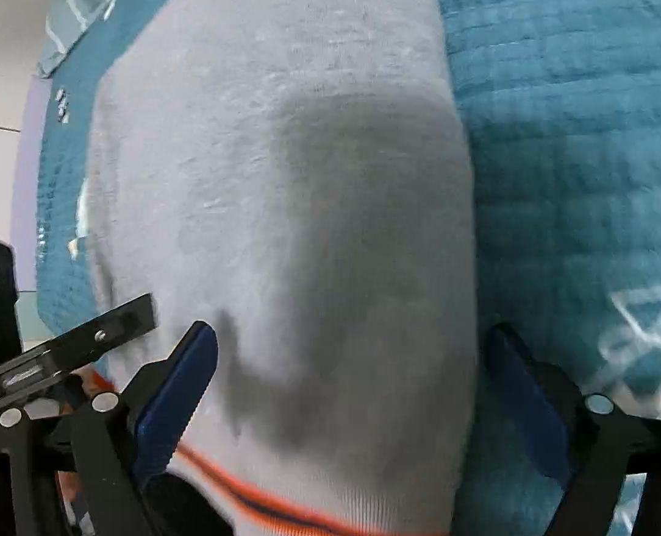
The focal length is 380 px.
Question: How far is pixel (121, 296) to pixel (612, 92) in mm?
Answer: About 275 millimeters.

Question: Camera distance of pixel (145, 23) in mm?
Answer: About 304 millimeters.

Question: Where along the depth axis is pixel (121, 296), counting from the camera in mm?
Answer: About 222 millimeters.

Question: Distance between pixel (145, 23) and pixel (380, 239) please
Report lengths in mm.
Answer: About 382 millimeters.

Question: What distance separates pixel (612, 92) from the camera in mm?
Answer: About 81 millimeters.

